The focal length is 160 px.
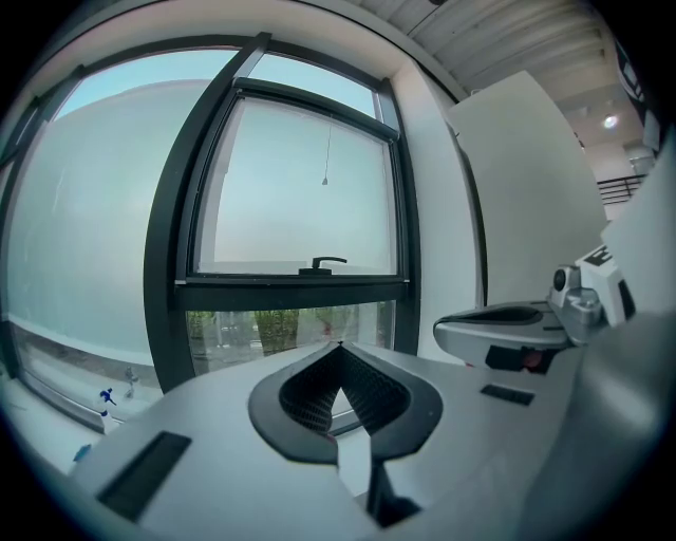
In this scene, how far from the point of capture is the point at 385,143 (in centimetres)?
74.8

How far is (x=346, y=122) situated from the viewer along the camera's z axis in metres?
0.590

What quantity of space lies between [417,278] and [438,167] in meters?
0.515

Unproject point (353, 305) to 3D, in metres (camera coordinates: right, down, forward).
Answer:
(0.059, 0.160, 0.671)

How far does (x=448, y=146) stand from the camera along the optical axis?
513mm

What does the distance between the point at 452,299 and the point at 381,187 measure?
61.9 cm

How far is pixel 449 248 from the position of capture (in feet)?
1.841

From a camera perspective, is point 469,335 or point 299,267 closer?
point 469,335

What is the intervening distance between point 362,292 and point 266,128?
2.541ft

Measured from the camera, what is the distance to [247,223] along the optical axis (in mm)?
472

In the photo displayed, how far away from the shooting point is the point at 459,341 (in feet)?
0.287

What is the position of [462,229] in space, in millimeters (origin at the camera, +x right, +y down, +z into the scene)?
(465, -147, 510)

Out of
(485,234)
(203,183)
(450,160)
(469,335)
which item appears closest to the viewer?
(469,335)

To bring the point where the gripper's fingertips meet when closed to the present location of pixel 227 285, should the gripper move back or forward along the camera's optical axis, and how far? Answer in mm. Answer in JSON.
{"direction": "forward", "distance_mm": 275}

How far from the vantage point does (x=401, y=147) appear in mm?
707

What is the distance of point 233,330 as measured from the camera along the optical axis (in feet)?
1.490

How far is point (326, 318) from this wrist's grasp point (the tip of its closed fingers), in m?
0.525

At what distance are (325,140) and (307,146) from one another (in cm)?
10.9

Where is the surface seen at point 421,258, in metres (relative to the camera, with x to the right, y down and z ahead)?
(0.378, -0.047, 0.683)

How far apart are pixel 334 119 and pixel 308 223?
0.563 m

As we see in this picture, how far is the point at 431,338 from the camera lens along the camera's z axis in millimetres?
609

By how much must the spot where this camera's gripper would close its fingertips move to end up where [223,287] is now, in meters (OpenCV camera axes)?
(-0.326, 0.000, 0.270)

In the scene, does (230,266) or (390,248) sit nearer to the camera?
(230,266)

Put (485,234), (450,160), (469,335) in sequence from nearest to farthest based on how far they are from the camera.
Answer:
(469,335)
(485,234)
(450,160)

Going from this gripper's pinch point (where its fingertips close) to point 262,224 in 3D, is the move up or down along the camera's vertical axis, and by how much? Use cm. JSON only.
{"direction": "up", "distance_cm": 20.1}

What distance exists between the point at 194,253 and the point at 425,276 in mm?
857
